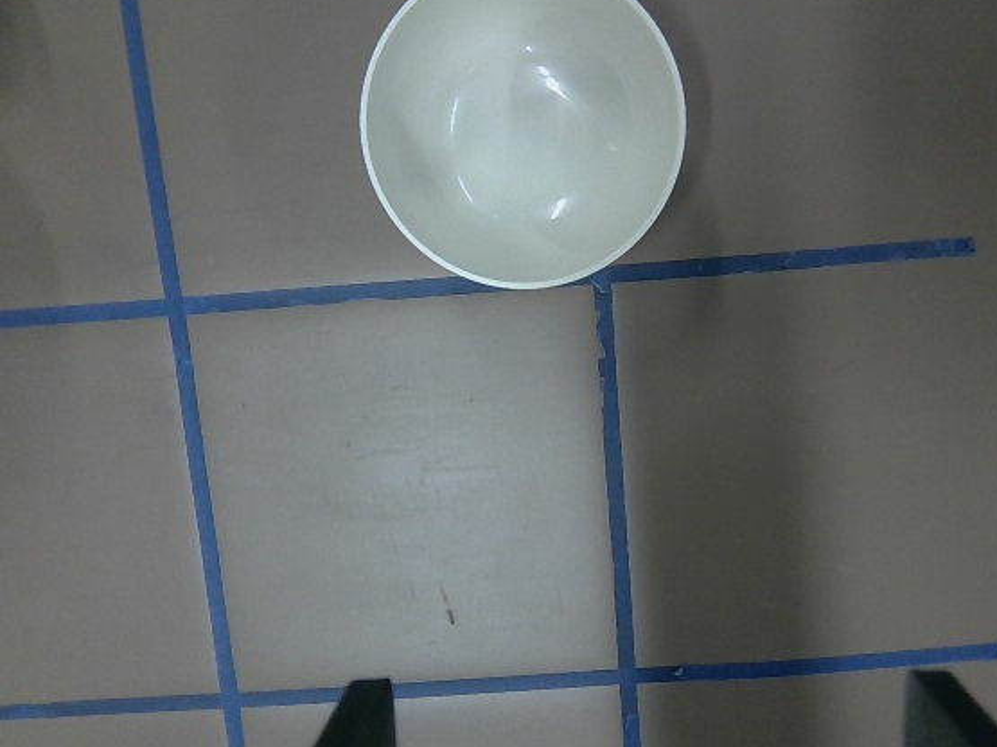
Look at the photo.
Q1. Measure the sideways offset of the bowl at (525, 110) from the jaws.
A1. left by 4.4 cm

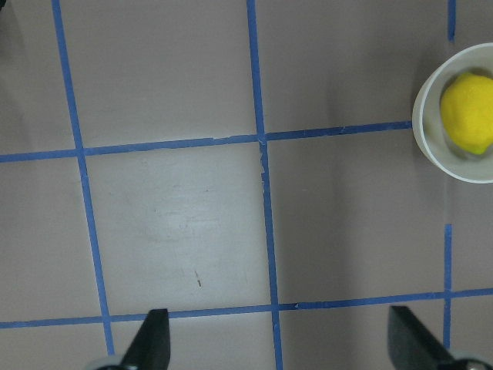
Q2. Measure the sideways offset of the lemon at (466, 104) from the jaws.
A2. right by 23.1 cm

